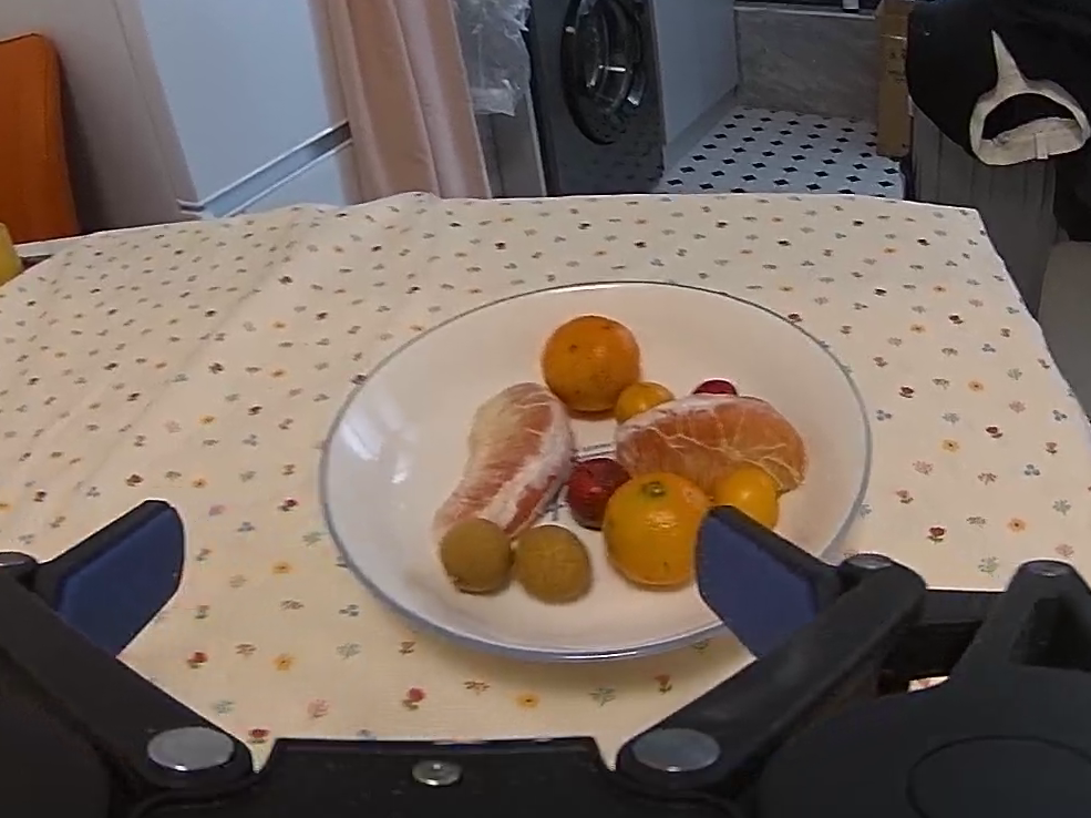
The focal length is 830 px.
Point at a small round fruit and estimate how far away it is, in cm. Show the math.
Pixel: (551, 563)
Opposite edges: (514, 564), (590, 564)
Size in the image = 590 − 514 = 76 px
True size ≈ 2.6 cm
Distance = focal length × true size ÷ size in the image = 830 × 2.6 ÷ 76 = 28.4 cm
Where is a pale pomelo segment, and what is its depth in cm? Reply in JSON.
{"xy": [520, 439], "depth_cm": 31.7}
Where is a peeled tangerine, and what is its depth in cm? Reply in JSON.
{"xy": [698, 439], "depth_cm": 29.1}
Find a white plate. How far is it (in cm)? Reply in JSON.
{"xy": [397, 449], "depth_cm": 33.7}
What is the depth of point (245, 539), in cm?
33.5
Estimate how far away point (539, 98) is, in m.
1.716
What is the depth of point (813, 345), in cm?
31.1
